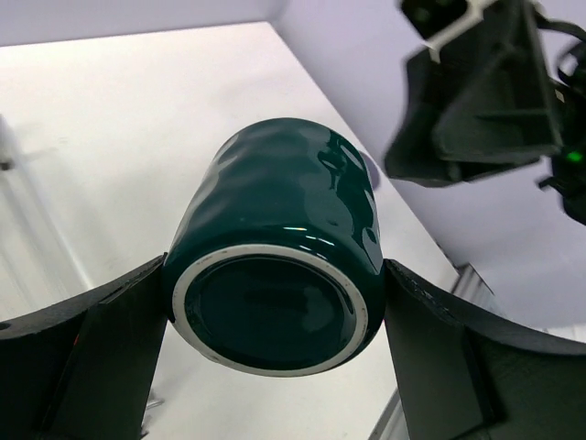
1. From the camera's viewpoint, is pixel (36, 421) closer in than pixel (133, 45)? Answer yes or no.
yes
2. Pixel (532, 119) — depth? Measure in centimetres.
19.8
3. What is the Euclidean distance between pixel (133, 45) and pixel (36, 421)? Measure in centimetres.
61.2
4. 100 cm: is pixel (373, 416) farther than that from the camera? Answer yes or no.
no
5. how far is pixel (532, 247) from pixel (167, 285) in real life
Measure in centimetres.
78.4
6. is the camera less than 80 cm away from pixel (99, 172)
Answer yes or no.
yes
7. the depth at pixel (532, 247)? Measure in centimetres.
70.5
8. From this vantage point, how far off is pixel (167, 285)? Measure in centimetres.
11.9
